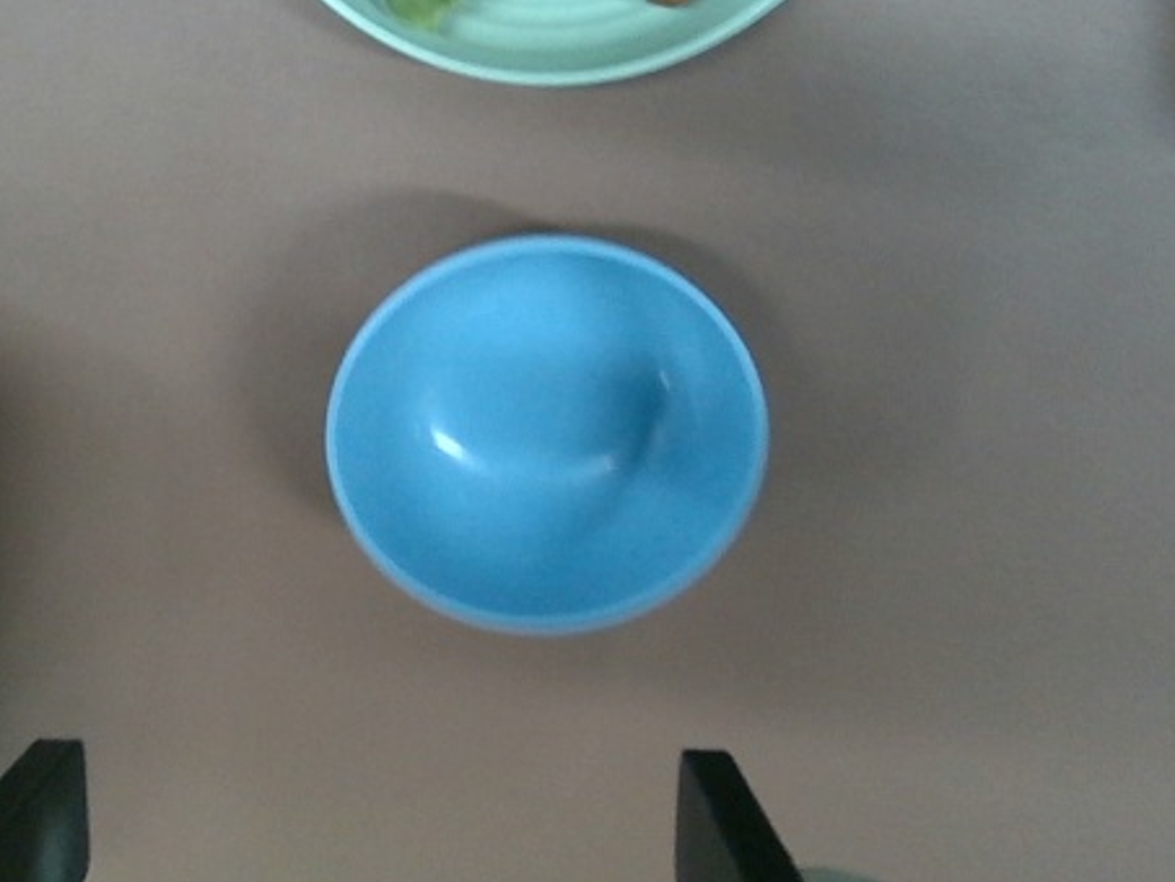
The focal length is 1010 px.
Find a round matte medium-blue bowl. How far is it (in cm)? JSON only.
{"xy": [551, 405], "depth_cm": 36.3}
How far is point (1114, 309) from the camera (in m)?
0.34
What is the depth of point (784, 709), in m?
0.42
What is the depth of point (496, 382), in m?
0.36
